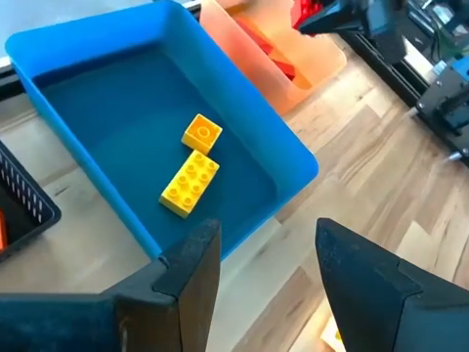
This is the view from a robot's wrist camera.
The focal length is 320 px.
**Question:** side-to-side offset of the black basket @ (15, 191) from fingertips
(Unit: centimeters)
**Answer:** 20.1 to the left

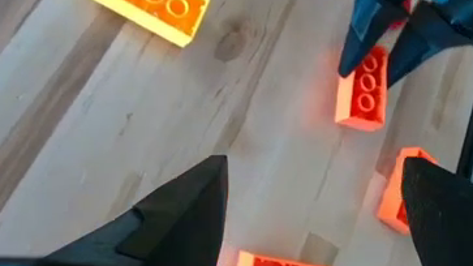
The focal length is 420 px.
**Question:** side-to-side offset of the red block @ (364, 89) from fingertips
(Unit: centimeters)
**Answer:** 5.0 to the right

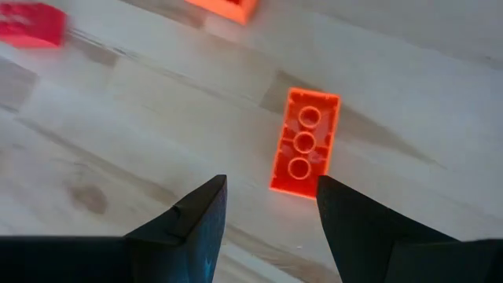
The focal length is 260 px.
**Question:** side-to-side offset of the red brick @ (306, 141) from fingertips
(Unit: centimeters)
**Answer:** 2.2 to the right

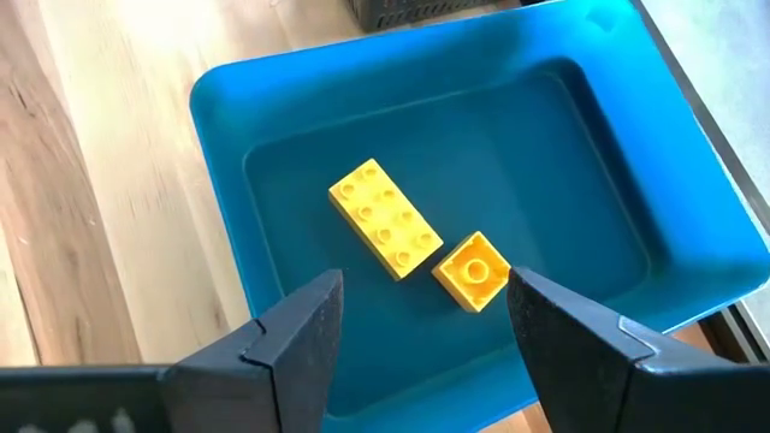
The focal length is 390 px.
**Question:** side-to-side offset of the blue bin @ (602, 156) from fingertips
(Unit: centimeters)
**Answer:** 14.1 to the right

